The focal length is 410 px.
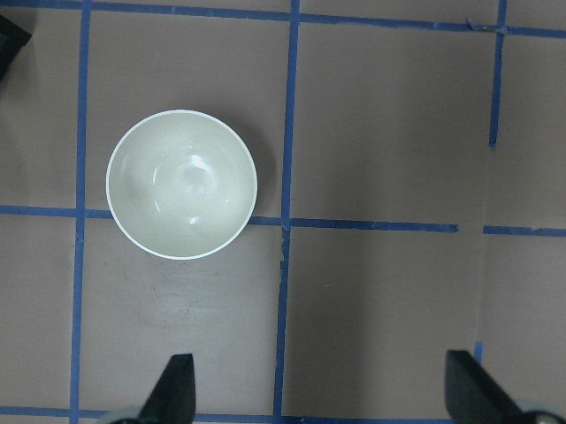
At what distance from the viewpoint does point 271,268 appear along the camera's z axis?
19.27 inches

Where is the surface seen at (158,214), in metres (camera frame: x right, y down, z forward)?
(-0.149, 0.001, 0.482)

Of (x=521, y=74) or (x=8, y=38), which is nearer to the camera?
(x=8, y=38)

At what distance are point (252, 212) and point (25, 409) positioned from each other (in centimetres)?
36.0

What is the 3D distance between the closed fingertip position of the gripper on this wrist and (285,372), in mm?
360

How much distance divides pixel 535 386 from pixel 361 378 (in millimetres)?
217

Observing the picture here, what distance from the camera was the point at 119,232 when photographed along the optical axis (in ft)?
1.59

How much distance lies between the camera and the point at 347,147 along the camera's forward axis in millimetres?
485

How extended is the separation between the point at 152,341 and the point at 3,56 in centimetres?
36.4

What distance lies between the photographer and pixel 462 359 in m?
0.14

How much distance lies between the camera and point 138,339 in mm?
488

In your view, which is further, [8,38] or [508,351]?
[508,351]

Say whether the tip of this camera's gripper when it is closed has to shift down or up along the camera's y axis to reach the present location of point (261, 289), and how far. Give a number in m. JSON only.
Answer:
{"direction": "down", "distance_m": 0.033}

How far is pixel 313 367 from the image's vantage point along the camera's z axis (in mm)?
495

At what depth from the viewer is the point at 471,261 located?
49.4 cm

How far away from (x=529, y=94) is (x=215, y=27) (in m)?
0.38

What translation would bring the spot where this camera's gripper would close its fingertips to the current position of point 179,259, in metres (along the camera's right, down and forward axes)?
(-0.126, -0.008, 0.279)

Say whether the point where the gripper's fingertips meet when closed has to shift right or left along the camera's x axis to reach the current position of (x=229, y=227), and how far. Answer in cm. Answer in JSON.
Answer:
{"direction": "left", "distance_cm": 7.7}

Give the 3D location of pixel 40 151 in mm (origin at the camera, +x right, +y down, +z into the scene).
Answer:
(-285, -72, 476)

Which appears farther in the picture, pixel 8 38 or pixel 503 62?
pixel 503 62

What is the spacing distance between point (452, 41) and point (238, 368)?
0.47 meters

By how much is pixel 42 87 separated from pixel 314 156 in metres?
0.33

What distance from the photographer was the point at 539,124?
49.0cm

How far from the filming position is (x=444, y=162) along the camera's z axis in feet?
1.60

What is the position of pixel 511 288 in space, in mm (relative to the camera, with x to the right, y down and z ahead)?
(274, 91, 497)
